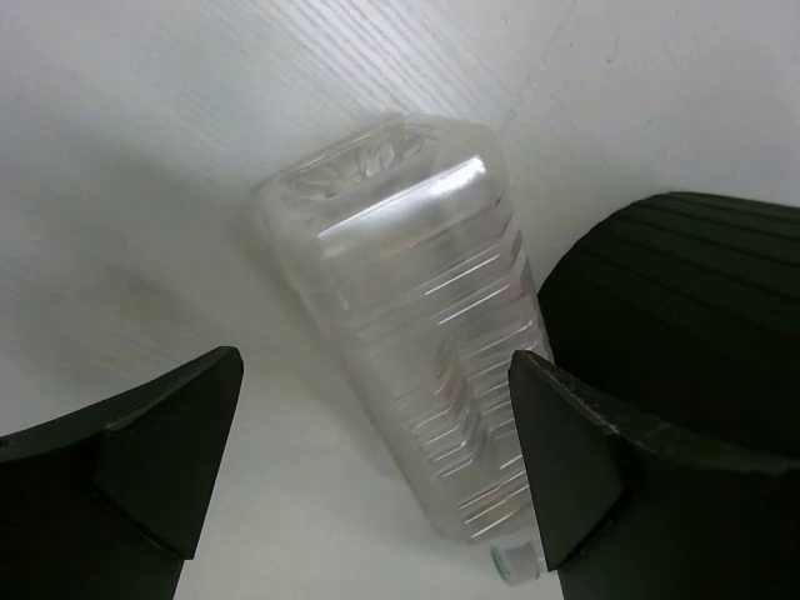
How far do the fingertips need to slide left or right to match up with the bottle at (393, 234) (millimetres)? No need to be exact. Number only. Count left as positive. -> -6
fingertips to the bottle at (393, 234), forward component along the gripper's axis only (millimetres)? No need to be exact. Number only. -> 33
